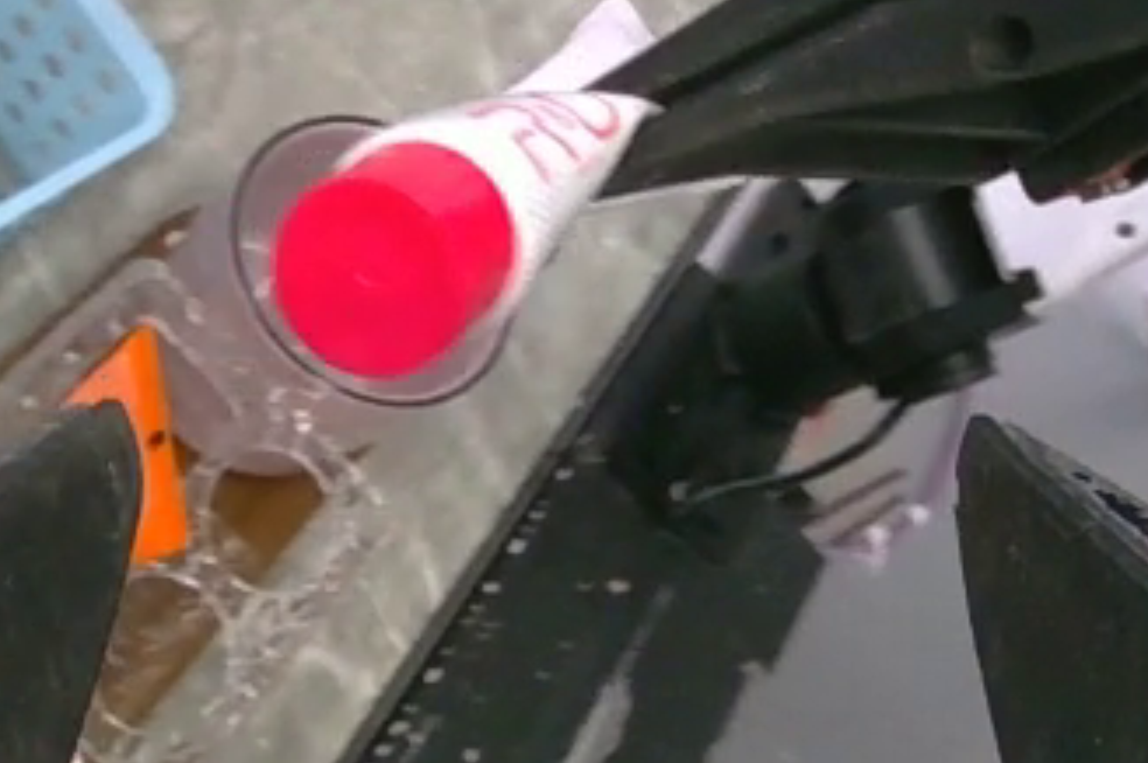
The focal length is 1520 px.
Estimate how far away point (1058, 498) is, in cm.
11.7
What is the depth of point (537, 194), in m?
0.205
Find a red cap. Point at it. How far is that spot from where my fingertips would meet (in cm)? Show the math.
Where the fingertips would meet: pixel (539, 450), depth ≈ 14.9 cm
Red cap: pixel (393, 236), depth ≈ 18.5 cm
Ahead = object depth - fingertip depth = 18.5 - 14.9 = 3.6 cm
Right of the fingertips ≈ -1.9 cm
Down from the fingertips ≈ -2.2 cm
Total distance = √(ahead² + right² + down²) = √(3.6² + (-1.9)² + (-2.2)²) = 4.6 cm
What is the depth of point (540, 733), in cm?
53.4
